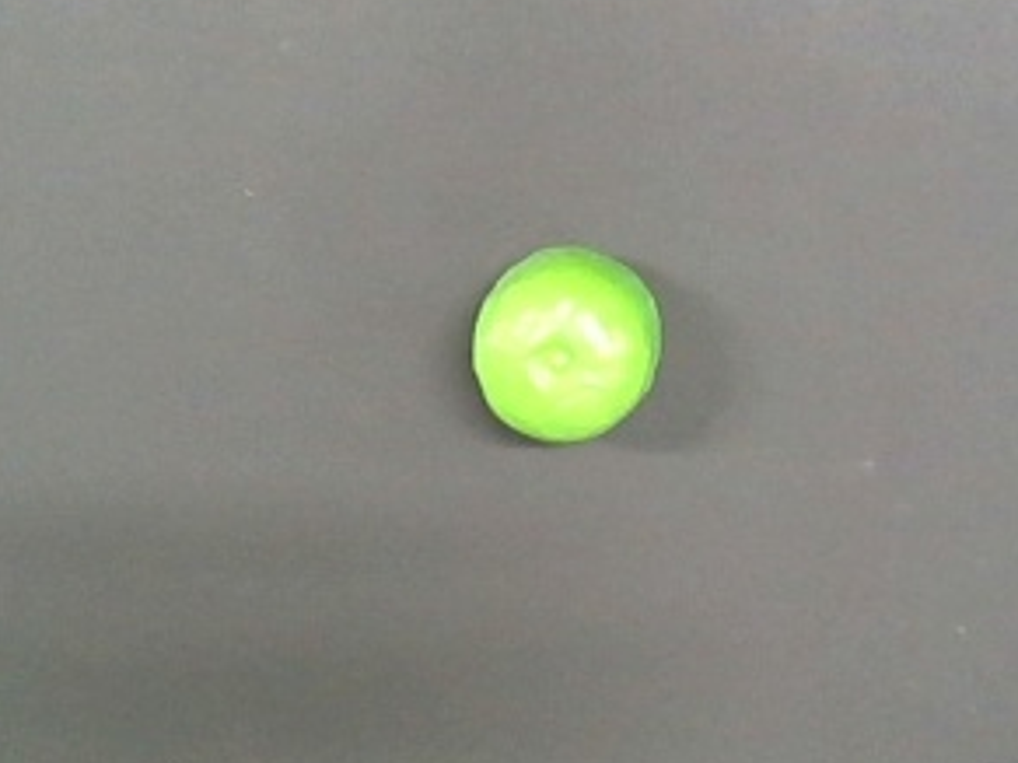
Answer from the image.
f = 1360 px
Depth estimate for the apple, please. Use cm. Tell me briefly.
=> Close to 51.7 cm.
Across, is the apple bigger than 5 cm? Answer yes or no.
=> yes
